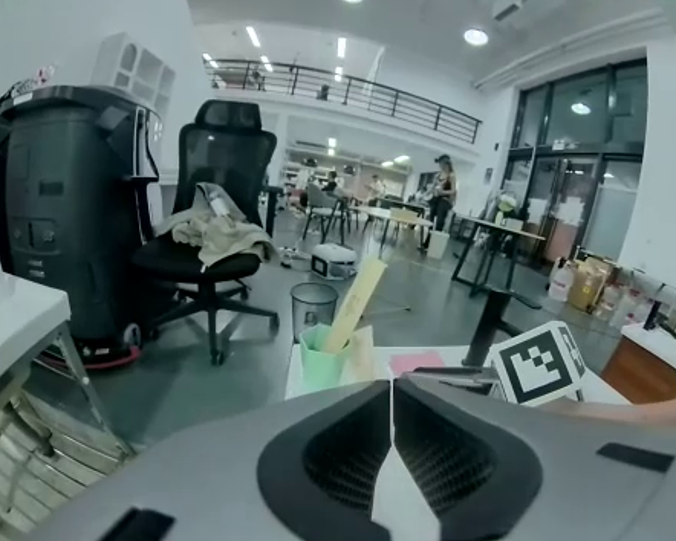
How far does the surface at x=526, y=110 lie from the point of view of this shot? 3.73 m
depth from camera for the surface at x=407, y=266 2.71 m
Give me the range from the camera to the surface at x=378, y=213. 1.33 m
Compute the depth of the surface at x=364, y=156 in camera coordinates. 5.85 m
